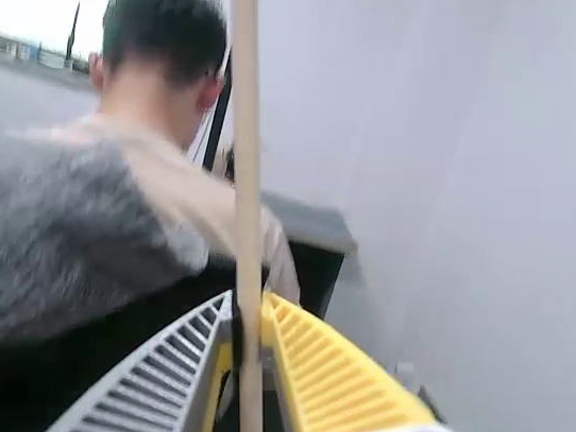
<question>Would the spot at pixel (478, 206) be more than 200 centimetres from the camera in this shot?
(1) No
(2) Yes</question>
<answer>1</answer>
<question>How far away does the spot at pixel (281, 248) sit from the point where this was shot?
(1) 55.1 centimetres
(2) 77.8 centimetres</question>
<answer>1</answer>
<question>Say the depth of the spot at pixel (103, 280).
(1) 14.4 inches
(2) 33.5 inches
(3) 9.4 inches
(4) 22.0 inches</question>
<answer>1</answer>
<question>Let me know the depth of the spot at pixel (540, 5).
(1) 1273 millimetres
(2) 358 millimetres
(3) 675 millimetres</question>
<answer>1</answer>
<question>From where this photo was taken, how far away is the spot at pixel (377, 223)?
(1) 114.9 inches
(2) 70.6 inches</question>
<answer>2</answer>
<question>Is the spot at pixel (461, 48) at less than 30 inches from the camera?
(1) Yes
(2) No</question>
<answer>2</answer>
